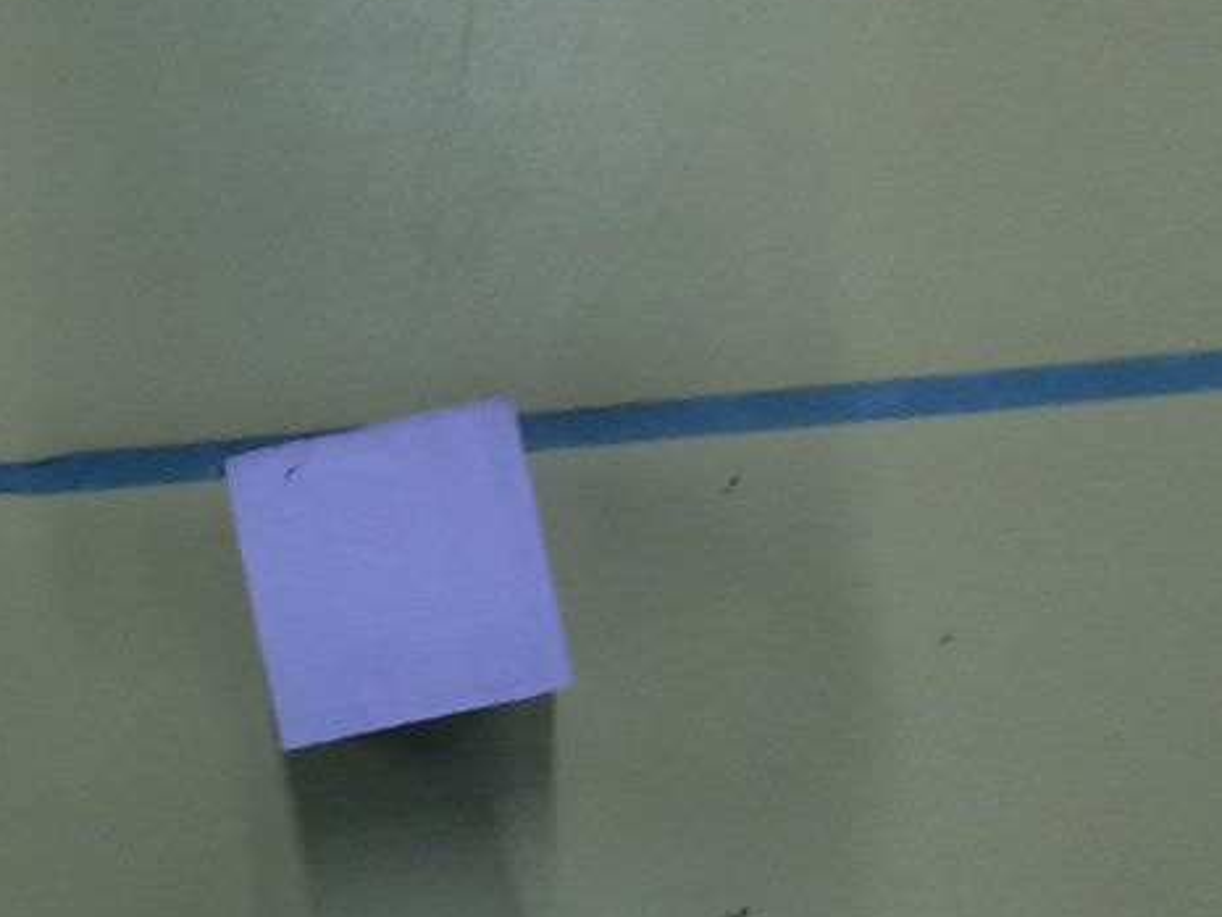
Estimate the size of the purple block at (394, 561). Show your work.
Physical size ≈ 5.9 cm
Opposite edges: (366, 429), (429, 719)
Size in the image = sqrt((429 - 366)^2 + (719 - 429)^2) = 297 px
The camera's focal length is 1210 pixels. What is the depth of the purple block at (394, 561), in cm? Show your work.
Depth = focal length * physical size / size in the image = 1210 * 5.9 / 297 = 24.0 cm
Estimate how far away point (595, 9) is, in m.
0.31
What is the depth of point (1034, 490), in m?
0.30
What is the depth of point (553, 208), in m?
0.30
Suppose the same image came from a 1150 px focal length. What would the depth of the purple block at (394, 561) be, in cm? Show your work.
Depth = focal length * physical size / size in the image = 1150 * 5.9 / 297 = 22.8 cm
